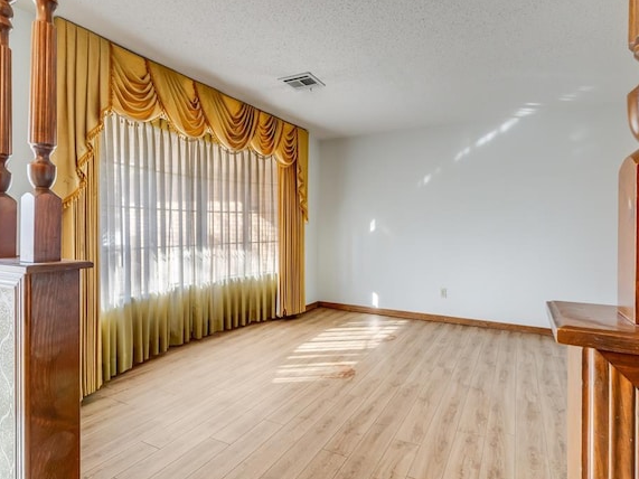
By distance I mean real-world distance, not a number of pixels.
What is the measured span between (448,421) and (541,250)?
104 inches

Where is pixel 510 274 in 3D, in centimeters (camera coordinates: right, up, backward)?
(220, -40, -408)

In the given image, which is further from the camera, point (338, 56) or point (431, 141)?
point (431, 141)

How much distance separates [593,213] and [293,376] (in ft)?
11.4

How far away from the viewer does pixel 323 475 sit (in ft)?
5.56

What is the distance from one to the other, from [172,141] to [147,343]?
1.77 m

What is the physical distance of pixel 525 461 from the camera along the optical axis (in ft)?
5.87

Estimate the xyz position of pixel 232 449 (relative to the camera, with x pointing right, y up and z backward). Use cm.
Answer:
(-46, -110, -189)

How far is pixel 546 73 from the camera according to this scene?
9.39 ft

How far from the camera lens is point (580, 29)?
222 cm

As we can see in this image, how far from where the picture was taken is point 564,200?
3.81 m

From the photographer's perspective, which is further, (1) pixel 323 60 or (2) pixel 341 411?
(1) pixel 323 60

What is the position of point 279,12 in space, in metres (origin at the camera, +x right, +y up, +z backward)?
(-0.24, 1.34, -2.10)

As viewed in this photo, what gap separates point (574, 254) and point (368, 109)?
270 centimetres

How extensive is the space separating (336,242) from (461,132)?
2171 millimetres

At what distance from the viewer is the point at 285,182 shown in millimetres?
4513

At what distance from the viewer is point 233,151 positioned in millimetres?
3662

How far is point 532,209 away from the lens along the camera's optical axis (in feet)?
13.0

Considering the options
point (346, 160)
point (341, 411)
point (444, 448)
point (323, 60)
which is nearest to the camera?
point (444, 448)

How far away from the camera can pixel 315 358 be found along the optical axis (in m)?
3.18

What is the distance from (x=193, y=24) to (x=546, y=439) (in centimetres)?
322

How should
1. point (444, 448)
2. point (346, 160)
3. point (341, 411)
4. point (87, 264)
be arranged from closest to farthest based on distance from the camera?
point (87, 264), point (444, 448), point (341, 411), point (346, 160)

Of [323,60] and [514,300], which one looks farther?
[514,300]
